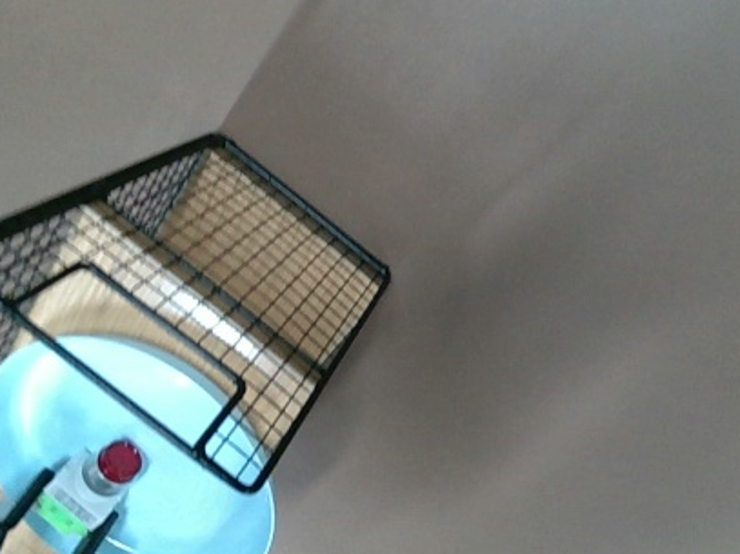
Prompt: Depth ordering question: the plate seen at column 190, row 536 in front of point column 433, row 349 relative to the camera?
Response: yes

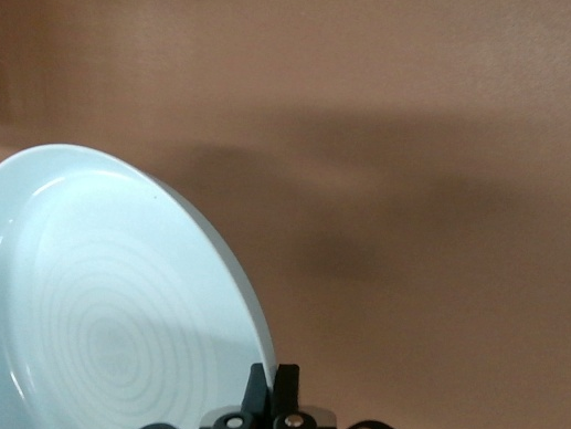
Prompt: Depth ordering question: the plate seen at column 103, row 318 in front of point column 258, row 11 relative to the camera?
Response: yes

